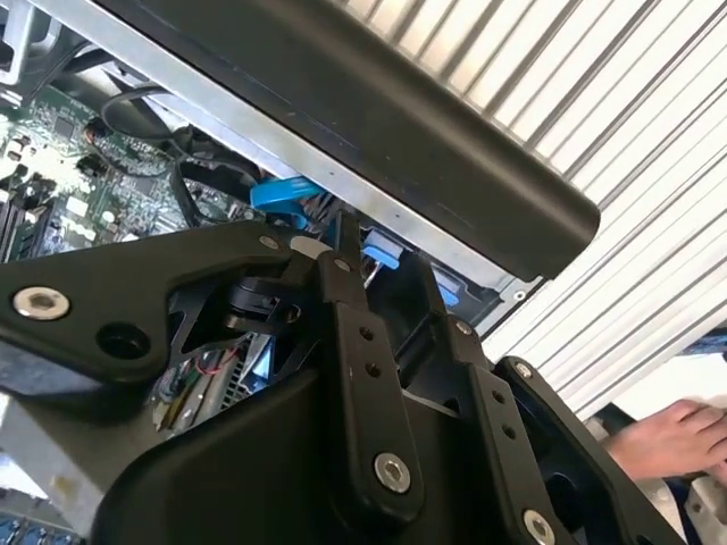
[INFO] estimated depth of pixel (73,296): 6.9 cm
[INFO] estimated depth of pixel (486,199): 16.0 cm
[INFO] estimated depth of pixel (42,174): 32.0 cm
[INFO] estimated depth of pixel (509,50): 28.0 cm
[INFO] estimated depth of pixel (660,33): 27.2 cm
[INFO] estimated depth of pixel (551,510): 7.2 cm
